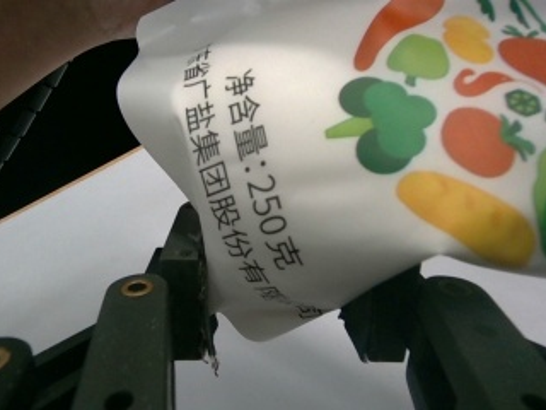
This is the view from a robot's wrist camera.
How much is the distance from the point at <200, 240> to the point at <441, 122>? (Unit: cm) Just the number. 5
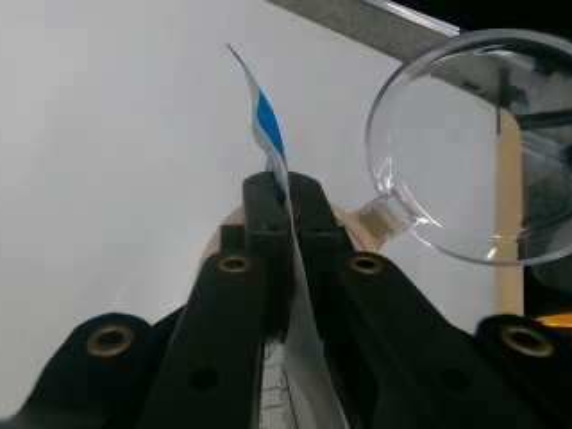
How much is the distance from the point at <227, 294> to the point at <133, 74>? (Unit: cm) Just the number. 25
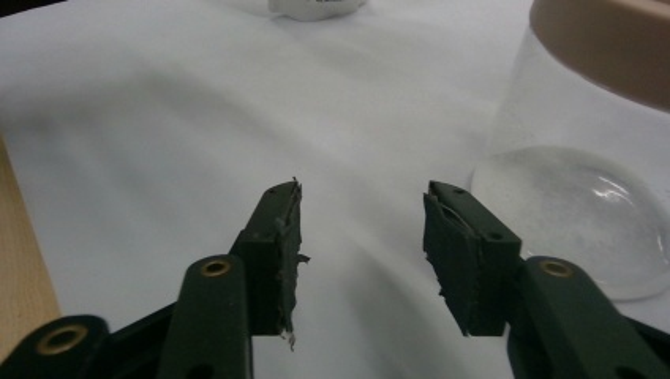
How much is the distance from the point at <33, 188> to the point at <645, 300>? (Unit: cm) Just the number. 27
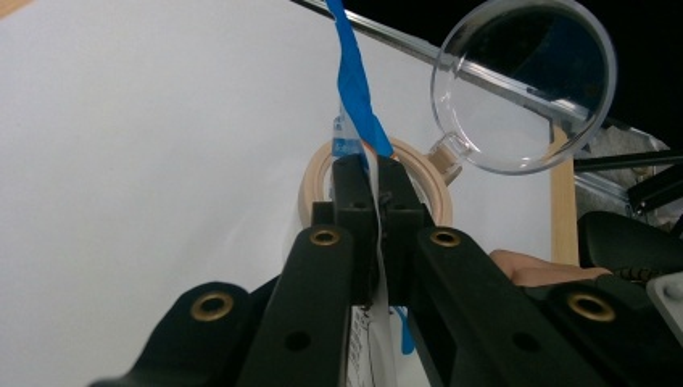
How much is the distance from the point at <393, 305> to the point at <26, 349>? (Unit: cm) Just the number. 21
